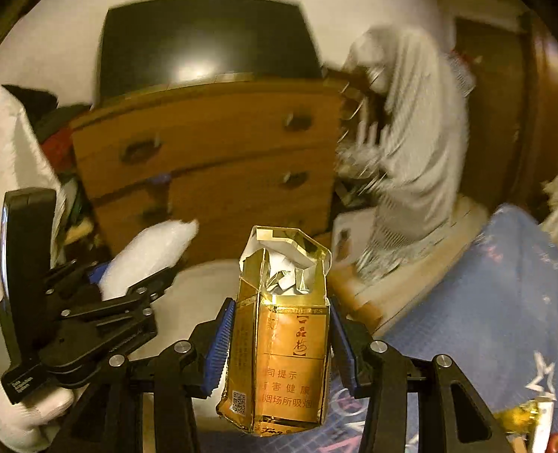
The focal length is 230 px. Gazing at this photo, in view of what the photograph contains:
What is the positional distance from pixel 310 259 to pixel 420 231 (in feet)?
3.755

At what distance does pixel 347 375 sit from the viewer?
0.229 ft

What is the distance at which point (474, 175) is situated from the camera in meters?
1.594

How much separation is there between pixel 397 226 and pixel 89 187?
3.668ft

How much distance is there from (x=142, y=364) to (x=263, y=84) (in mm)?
562

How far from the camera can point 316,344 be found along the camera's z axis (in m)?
0.097

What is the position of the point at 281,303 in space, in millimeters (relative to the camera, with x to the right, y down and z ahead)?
(1, 38, 111)

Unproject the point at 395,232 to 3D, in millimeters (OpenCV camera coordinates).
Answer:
(535, 19, 966)

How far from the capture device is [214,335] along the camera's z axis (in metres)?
0.086

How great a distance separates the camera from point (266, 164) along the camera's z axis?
0.597 m

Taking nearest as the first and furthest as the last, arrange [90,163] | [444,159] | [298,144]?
[90,163]
[298,144]
[444,159]

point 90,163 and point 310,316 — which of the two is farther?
point 90,163

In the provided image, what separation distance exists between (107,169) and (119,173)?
3.3cm

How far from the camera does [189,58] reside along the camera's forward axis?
20.61 inches

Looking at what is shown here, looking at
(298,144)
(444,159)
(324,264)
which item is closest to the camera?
(324,264)

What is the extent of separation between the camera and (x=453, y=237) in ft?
4.129

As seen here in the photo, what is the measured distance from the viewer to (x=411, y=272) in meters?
1.018

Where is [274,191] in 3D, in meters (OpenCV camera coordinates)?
(-0.014, -0.099, 0.656)

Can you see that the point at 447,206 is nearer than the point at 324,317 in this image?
No

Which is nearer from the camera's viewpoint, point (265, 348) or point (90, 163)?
point (265, 348)

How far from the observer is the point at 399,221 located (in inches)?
36.83

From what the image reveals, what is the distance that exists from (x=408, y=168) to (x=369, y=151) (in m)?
0.210

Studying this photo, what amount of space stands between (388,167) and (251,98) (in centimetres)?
69.5
